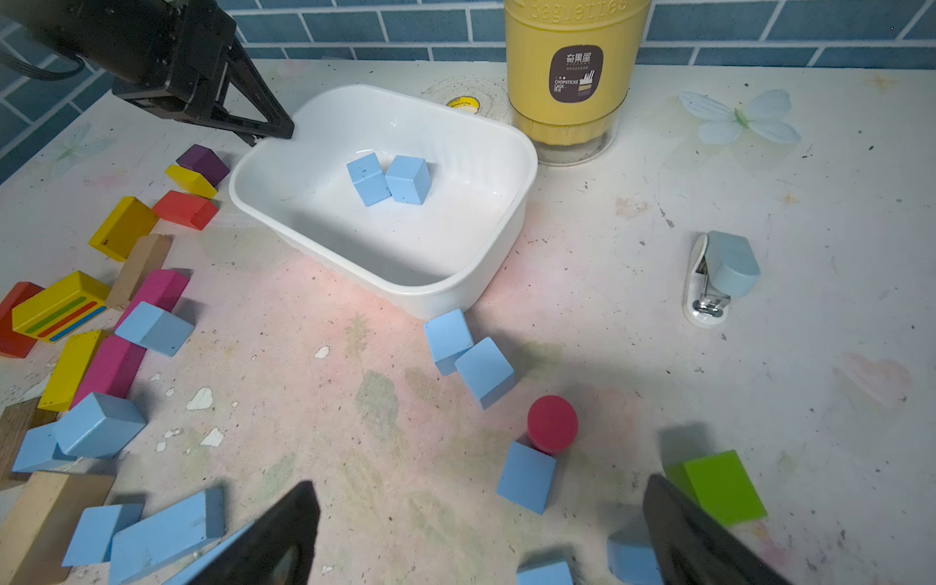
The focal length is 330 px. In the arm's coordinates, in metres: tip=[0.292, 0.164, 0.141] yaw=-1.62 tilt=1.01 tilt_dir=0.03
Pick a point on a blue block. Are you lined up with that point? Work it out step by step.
Blue block: at (186, 527)
Spot straight below the gripper: (501, 504)
Gap right in the image ≈ -0.201 m
Gap up in the image ≈ -0.013 m
Image right, in the arm's axes = (cos(yaw), sin(yaw)) = (cos(-1.62), sin(-1.62)) = (-0.049, -0.999)
Image up, in the arm's axes = (-sin(yaw), cos(yaw)) = (0.999, -0.049)
Move = gap right × image right + gap up × image up = -0.201 × (-0.049, -0.999) + (-0.013) × (0.999, -0.049) = (-0.003, 0.201) m
New position = tip + move = (0.292, 0.164) + (-0.003, 0.201) = (0.289, 0.365) m
Distance to move = √((-0.003)² + 0.201²) = 0.201 m
Lined up (within 0.02 m)? 0.201 ≥ 0.02, so no
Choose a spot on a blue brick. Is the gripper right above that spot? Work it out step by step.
Blue brick: at (485, 370)
Spot straight below the gripper: (501, 504)
Gap right in the image ≈ -0.005 m
Gap up in the image ≈ 0.071 m
Image right, in the arm's axes = (cos(yaw), sin(yaw)) = (cos(-1.62), sin(-1.62)) = (-0.049, -0.999)
Image up, in the arm's axes = (-sin(yaw), cos(yaw)) = (0.999, -0.049)
Move = gap right × image right + gap up × image up = -0.005 × (-0.049, -0.999) + 0.071 × (0.999, -0.049) = (0.071, 0.002) m
New position = tip + move = (0.292, 0.164) + (0.071, 0.002) = (0.363, 0.166) m
Distance to move = √(0.071² + 0.002²) = 0.071 m
Lined up (within 0.02 m)? 0.071 ≥ 0.02, so no
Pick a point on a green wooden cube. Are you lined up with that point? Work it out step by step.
Green wooden cube: at (713, 480)
Spot straight below the gripper: (501, 504)
Gap right in the image ≈ 0.116 m
Gap up in the image ≈ 0.011 m
Image right, in the arm's axes = (cos(yaw), sin(yaw)) = (cos(-1.62), sin(-1.62)) = (-0.049, -0.999)
Image up, in the arm's axes = (-sin(yaw), cos(yaw)) = (0.999, -0.049)
Move = gap right × image right + gap up × image up = 0.116 × (-0.049, -0.999) + 0.011 × (0.999, -0.049) = (0.005, -0.116) m
New position = tip + move = (0.292, 0.164) + (0.005, -0.116) = (0.297, 0.048) m
Distance to move = √(0.005² + (-0.116)²) = 0.116 m
Lined up (within 0.02 m)? 0.116 ≥ 0.02, so no
